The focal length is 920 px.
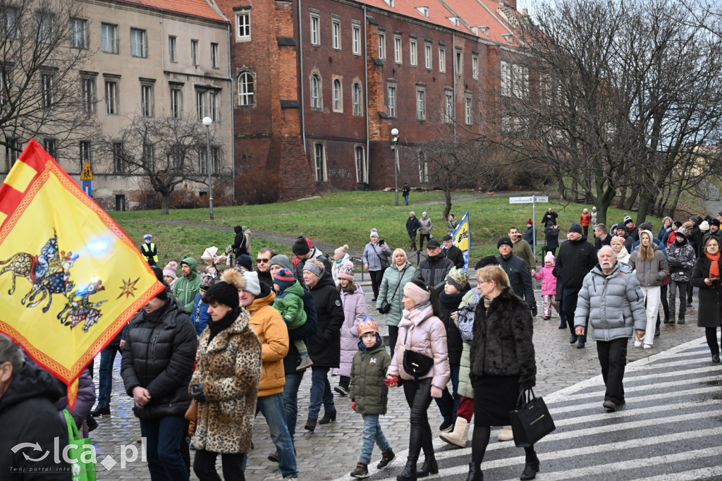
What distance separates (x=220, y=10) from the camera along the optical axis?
62.2 m

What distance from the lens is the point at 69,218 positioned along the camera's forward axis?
656 cm

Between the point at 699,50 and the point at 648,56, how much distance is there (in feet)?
6.17

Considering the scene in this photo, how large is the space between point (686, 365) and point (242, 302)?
8036mm

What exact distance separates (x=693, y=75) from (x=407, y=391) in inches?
1130

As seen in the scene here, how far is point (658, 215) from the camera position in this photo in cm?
5588

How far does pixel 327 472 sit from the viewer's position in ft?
27.4

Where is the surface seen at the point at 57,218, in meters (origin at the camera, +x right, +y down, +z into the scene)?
(-2.15, -0.16, 6.52)

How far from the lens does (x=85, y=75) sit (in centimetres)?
5241

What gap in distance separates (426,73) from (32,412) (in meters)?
74.1

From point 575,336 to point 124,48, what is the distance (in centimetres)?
4459

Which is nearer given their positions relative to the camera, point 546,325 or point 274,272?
point 274,272

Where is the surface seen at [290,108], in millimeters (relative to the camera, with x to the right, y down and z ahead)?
(-4707, -8735, 61188)

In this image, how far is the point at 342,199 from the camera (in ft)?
195

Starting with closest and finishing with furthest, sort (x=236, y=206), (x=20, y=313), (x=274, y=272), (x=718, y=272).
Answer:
1. (x=20, y=313)
2. (x=274, y=272)
3. (x=718, y=272)
4. (x=236, y=206)

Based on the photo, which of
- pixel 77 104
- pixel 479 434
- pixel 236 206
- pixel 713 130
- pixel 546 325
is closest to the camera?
pixel 479 434

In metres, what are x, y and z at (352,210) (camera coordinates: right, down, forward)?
(-0.45, -1.66, 50.94)

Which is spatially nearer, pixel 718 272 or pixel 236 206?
pixel 718 272

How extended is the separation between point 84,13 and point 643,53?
105 ft

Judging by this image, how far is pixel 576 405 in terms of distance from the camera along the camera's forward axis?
1075cm

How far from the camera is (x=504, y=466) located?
832cm

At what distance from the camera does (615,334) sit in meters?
10.6

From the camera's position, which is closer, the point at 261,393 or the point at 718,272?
the point at 261,393
